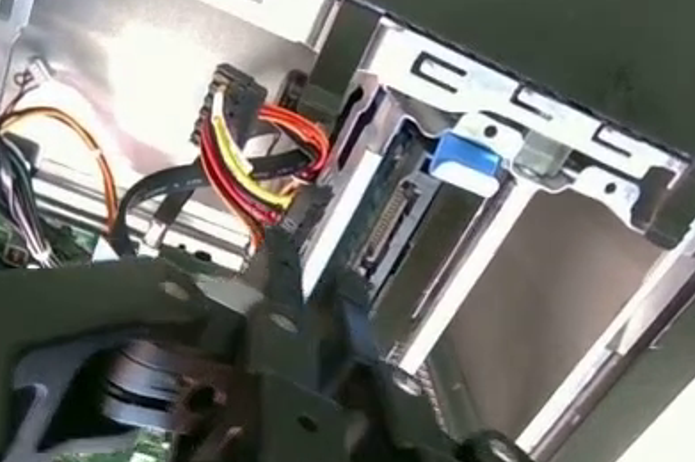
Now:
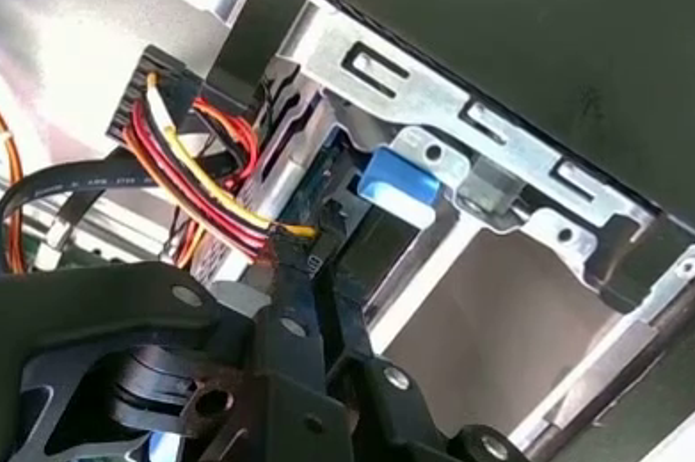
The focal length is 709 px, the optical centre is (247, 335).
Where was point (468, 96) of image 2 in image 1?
[517, 84]
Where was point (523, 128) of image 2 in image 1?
[565, 105]
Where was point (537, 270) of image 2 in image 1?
[590, 220]
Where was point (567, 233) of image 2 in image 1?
[612, 186]
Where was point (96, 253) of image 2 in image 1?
[181, 248]
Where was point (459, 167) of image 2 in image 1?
[514, 142]
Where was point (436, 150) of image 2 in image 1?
[492, 129]
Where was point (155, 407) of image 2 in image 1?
moved
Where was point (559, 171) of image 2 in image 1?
[599, 136]
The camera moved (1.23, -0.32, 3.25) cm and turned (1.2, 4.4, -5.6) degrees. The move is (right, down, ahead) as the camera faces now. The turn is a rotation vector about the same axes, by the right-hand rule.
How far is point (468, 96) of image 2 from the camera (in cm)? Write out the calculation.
Match in image 1: (517, 84)
Lens distortion: small
Corrected for the turn = (517, 84) rotated by (-1.2, -4.4, 5.6) degrees = (476, 131)
Disparity in y = 131 - 96 = 35 px
Pixels from centre = 131 - 335 = -204 px
Depth = (focal length * move down - pixels from centre * move ahead) / disparity = (709 * (-0.32) - (-204) * 3.25) / 35 = (-226.88 - (-663)) / 35 = 436.12 / 35 = 12.5 cm
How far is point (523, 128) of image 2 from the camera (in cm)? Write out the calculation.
Match in image 1: (565, 105)
Lens distortion: small
Corrected for the turn = (565, 105) rotated by (-1.2, -4.4, 5.6) degrees = (519, 156)
Disparity in y = 156 - 128 = 28 px
Pixels from centre = 156 - 335 = -179 px
Depth = (focal length * move down - pixels from centre * move ahead) / disparity = (709 * (-0.32) - (-179) * 3.25) / 28 = (-226.88 - (-581.75)) / 28 = 354.87 / 28 = 12.7 cm
